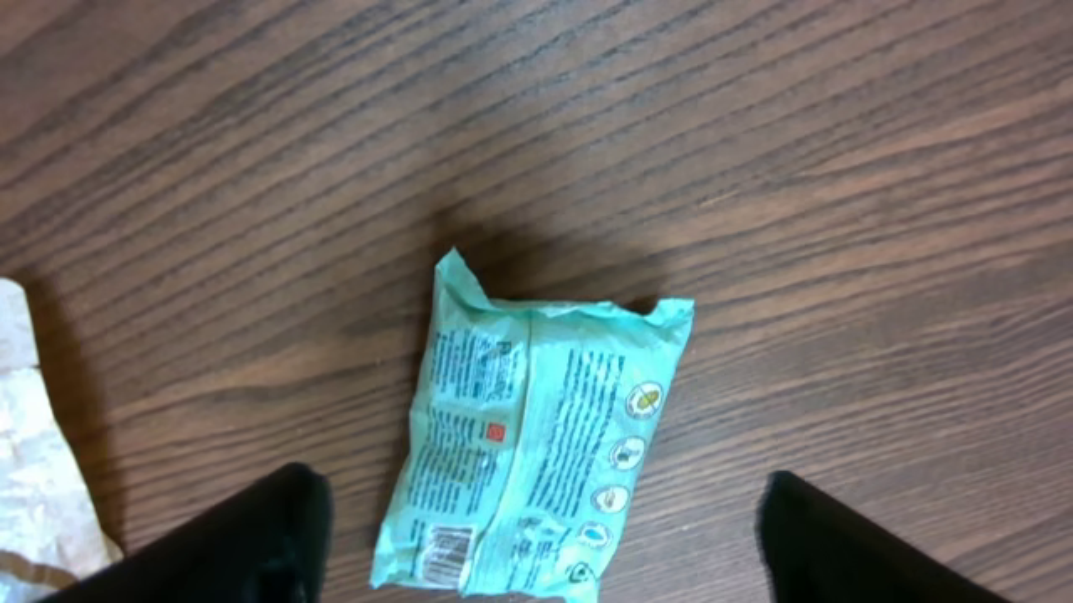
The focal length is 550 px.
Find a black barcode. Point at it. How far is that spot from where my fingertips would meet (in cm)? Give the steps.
Where the fingertips would meet: pixel (532, 495), depth ≈ 9.5 cm
Black barcode: pixel (445, 560), depth ≈ 18.0 cm
Forward = object depth − fingertip depth = 18.0 − 9.5 = 8.5 cm
Right of the fingertips ≈ -3.0 cm
Down from the fingertips ≈ 5.2 cm
Straight-line distance = √(forward² + right² + down²) = √(8.5² + (-3.0)² + 5.2²) = 10.4 cm
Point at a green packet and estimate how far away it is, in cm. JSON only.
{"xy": [545, 377], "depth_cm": 15.1}
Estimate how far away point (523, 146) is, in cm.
16.7
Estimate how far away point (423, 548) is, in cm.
17.9
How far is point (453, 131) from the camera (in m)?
0.165
